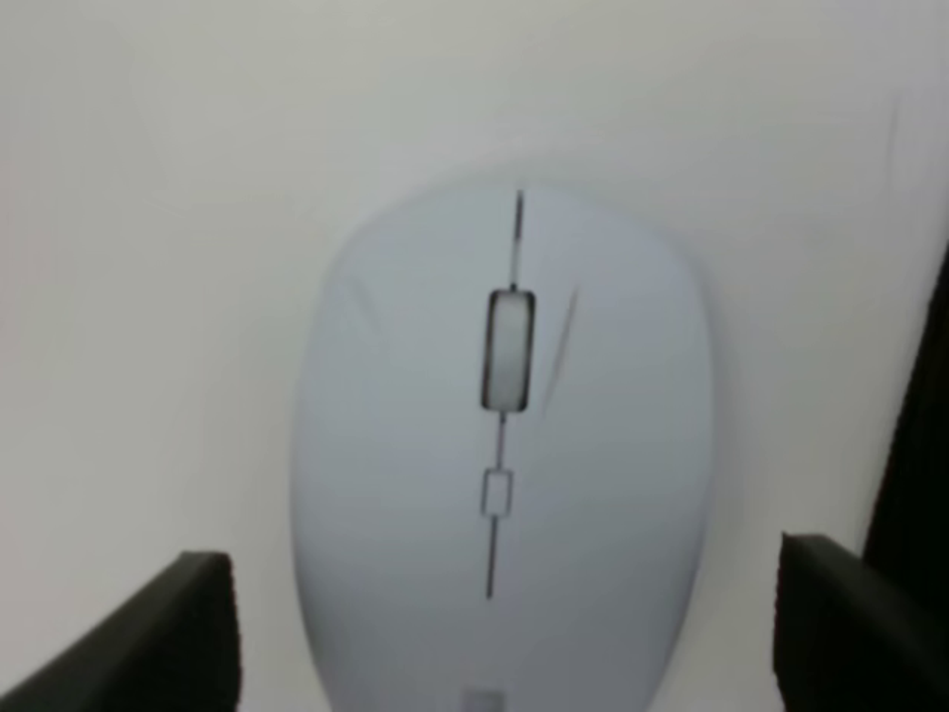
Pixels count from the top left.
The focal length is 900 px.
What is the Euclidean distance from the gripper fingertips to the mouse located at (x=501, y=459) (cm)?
2.2
